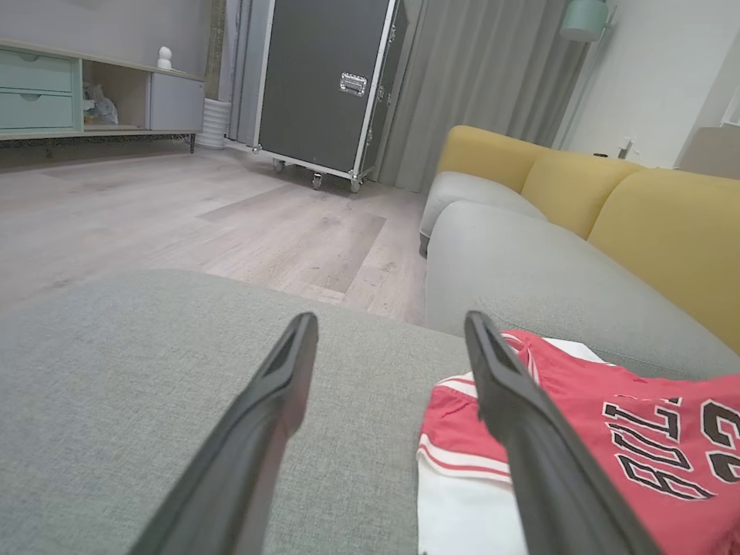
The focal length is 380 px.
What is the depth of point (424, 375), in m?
0.32
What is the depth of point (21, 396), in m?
0.21
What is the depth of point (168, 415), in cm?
22.0
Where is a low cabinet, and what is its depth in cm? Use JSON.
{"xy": [10, 85], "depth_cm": 132.7}
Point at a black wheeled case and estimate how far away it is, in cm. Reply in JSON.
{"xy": [326, 77], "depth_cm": 226.8}
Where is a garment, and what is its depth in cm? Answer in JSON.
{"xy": [589, 378], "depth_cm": 37.3}
